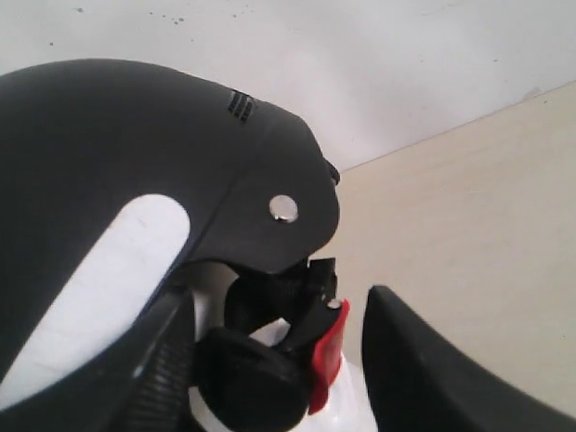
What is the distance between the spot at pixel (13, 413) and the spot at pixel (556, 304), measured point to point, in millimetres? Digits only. 430
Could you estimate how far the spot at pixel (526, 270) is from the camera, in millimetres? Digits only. 438
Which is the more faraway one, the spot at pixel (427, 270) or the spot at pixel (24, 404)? spot at pixel (427, 270)
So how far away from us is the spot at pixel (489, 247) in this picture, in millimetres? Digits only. 483
